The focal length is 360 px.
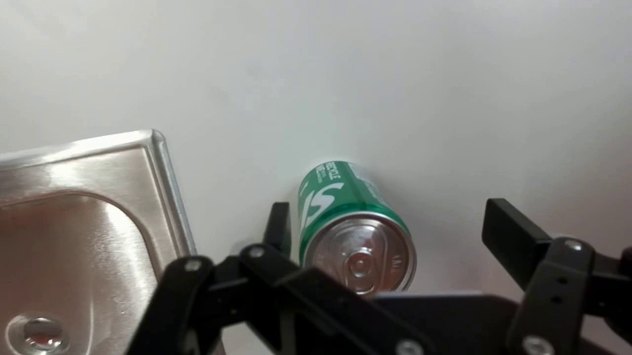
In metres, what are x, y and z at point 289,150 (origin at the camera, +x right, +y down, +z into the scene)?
(-0.022, -0.021, 0.265)

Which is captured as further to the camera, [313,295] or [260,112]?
[260,112]

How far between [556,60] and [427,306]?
0.818ft

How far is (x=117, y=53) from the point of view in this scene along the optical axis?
0.240 meters

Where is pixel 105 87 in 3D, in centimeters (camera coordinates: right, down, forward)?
(-14.5, -6.2, 24.5)

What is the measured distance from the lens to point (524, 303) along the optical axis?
0.082 m

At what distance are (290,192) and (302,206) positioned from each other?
51 mm

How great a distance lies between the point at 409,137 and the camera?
268mm

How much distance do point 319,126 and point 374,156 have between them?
47 millimetres

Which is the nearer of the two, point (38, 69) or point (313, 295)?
point (313, 295)

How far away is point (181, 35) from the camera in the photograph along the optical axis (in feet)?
0.786

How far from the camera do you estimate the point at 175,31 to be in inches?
9.40

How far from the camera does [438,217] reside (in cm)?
28.8

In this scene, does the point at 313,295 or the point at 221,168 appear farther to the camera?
the point at 221,168

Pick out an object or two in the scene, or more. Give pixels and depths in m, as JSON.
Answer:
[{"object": "can", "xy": [335, 197], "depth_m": 0.194}]

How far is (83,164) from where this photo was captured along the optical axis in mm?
255

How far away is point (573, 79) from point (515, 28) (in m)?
0.060

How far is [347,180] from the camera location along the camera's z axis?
0.222 meters
